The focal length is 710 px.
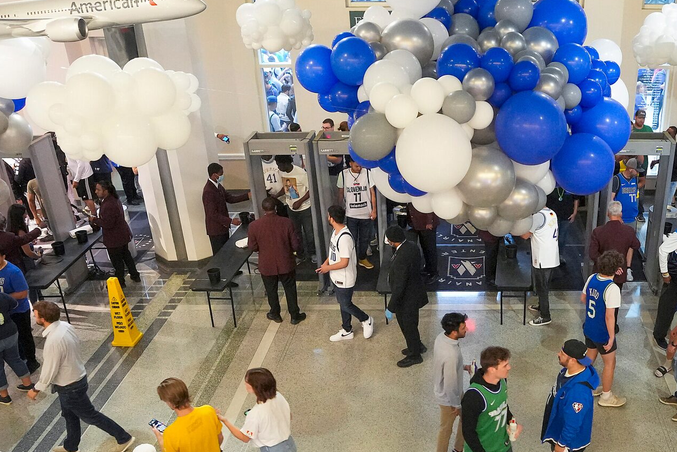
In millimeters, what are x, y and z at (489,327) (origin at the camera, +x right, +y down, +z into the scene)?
(1732, 1163, 7902)

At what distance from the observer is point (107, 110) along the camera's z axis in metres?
6.67

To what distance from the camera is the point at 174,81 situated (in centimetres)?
719

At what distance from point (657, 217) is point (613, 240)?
1.92 meters

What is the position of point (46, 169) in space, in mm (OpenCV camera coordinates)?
(-3923, -696, 10879)

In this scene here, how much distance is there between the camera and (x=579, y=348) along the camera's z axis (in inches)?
178

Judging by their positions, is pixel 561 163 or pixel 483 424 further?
pixel 561 163

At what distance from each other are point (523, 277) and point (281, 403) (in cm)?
485

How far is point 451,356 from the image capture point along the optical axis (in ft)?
16.6

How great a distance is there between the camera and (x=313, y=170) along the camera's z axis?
30.3 feet

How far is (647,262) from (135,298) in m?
6.53

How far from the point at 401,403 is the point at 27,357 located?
395cm

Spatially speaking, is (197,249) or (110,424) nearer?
(110,424)

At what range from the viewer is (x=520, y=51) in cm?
518

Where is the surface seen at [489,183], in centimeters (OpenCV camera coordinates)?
(109, -29, 505)

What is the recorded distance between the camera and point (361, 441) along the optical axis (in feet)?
20.1

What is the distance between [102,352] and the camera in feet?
26.9

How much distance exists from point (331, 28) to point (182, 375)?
8.23 metres

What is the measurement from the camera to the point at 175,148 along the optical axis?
28.1 ft

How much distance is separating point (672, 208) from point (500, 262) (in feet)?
12.8

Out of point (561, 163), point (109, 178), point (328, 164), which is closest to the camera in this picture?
point (561, 163)

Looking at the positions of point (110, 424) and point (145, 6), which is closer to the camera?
point (110, 424)

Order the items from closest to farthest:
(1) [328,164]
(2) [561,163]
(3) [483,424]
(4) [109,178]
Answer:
(3) [483,424]
(2) [561,163]
(1) [328,164]
(4) [109,178]
